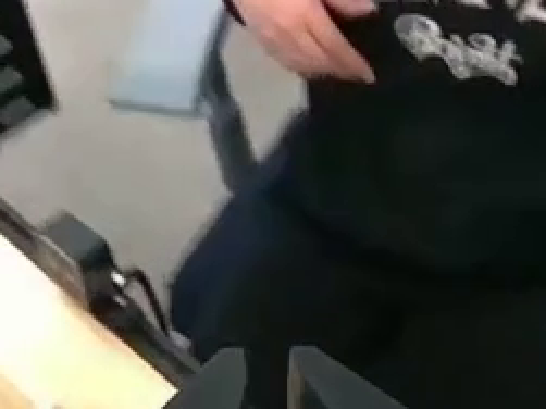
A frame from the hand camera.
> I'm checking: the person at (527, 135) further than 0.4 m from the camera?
yes
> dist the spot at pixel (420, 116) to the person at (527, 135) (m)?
0.085 m
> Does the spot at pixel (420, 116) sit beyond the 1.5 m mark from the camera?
no
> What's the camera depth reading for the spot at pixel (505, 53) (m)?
0.539 m
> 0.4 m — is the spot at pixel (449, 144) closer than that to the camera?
no
